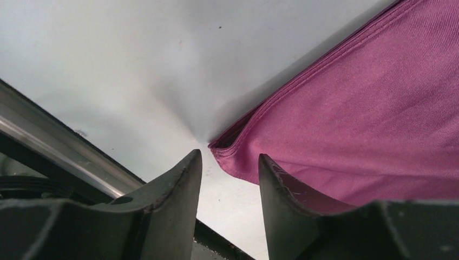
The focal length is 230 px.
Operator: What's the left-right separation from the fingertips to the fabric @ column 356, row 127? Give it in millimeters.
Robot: right by 90 millimeters
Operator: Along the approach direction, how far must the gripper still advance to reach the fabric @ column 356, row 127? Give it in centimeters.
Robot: 2.4 centimeters
